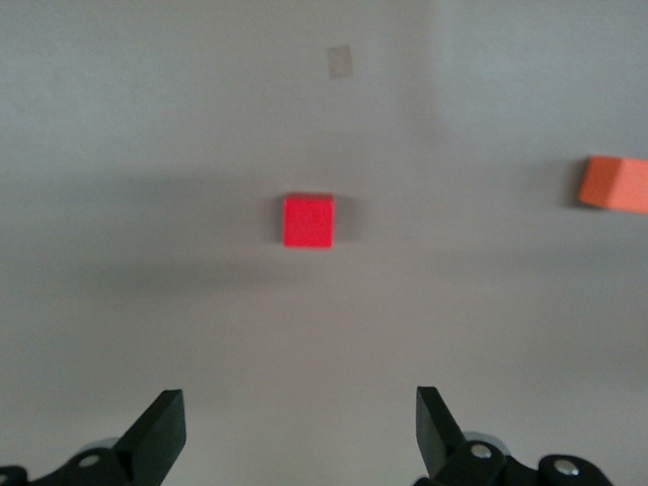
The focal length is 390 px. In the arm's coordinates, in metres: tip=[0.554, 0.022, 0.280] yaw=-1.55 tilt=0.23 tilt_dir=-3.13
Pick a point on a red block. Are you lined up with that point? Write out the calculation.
Red block: pixel (308, 221)
Going straight down, the gripper lands at: (316, 236)
Offset right in the image ≈ -0.008 m
Offset up in the image ≈ 0.015 m
Image right, in the arm's axes = (cos(yaw), sin(yaw)) = (cos(-1.55), sin(-1.55)) = (0.021, -1.000)
Image up, in the arm's axes = (-sin(yaw), cos(yaw)) = (1.000, 0.021)
Move = offset right · image right + offset up · image up = -0.008 · (0.021, -1.000) + 0.015 · (1.000, 0.021) = (0.015, 0.008) m
Goal = tip + move = (0.554, 0.022) + (0.015, 0.008) = (0.569, 0.030) m
Distance to move = √(0.015² + 0.008²) = 0.017 m
Lined up (within 0.02 m)? 0.017 < 0.02, so yes
